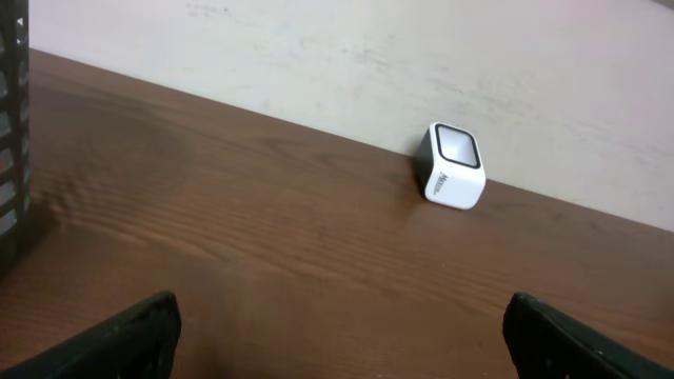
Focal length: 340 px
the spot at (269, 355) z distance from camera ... 252 millimeters
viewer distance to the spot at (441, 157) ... 507 millimeters
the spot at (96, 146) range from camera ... 388 millimeters
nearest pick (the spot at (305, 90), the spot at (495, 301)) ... the spot at (495, 301)
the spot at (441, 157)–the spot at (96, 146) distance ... 446 millimeters
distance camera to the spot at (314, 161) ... 517 millimeters
